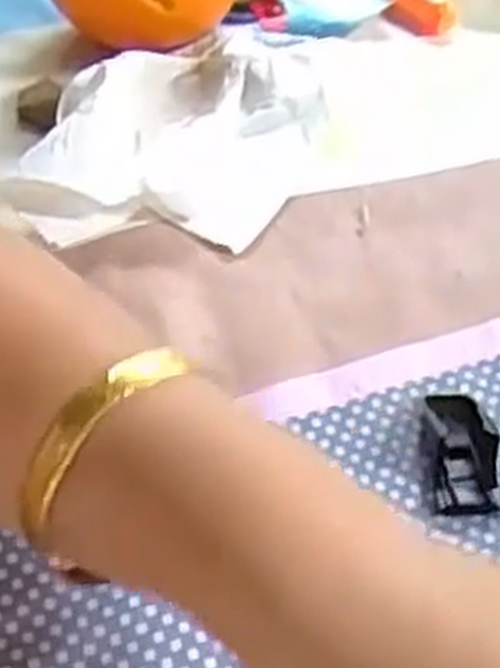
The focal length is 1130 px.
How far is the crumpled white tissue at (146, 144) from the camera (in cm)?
38.2
